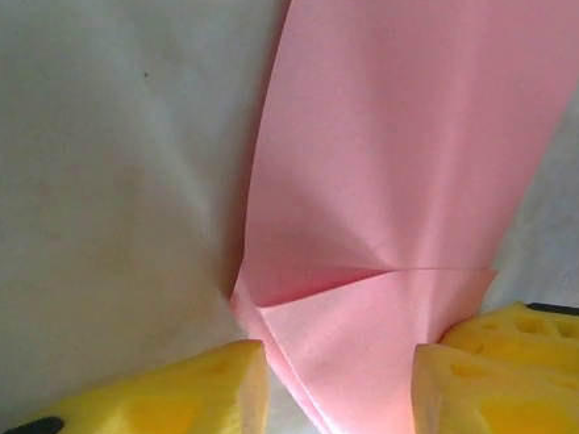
I need to move sideways to line up with the paper at pixel 437,96, and the move is 2 cm to the right.
In image space, the end effector points at the paper at pixel 437,96 after moving up.
Along the tool axis, the paper at pixel 437,96 sits beyond the tool tip by 4 cm.
